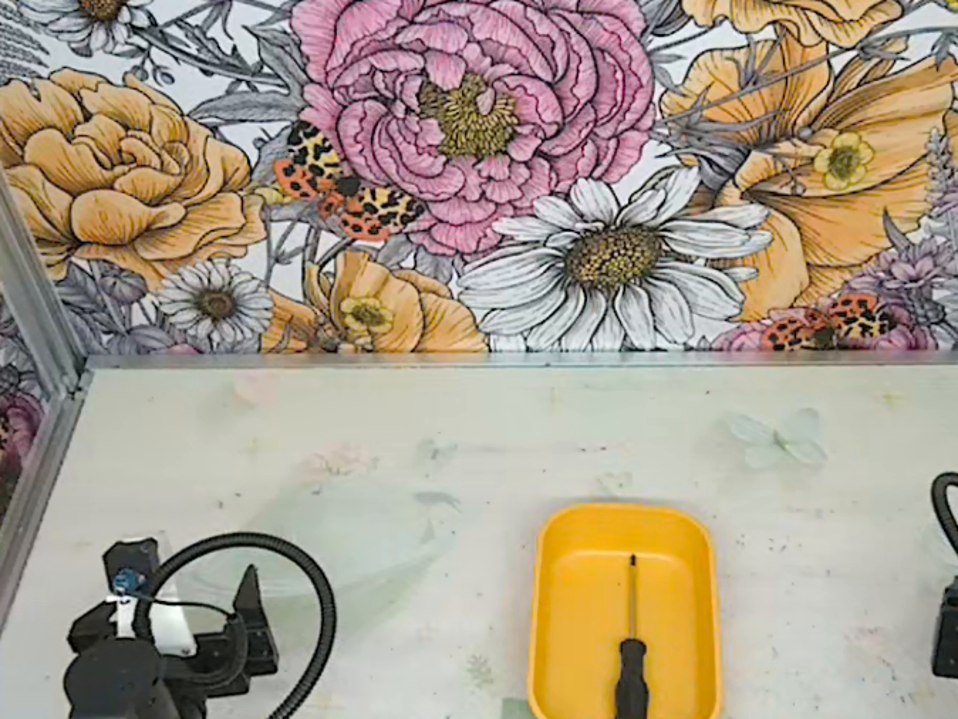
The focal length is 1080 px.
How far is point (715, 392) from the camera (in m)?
1.22
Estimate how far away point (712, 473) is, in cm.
114.3
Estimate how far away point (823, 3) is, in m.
0.96
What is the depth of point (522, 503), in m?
1.11
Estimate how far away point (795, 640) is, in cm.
101.5
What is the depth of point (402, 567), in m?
1.06
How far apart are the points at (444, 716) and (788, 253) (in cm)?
61.2
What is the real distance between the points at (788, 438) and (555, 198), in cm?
35.8
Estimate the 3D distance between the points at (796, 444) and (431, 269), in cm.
44.2
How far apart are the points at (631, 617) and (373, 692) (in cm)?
24.8
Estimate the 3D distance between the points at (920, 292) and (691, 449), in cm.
32.5
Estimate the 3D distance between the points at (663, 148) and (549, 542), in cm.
40.8
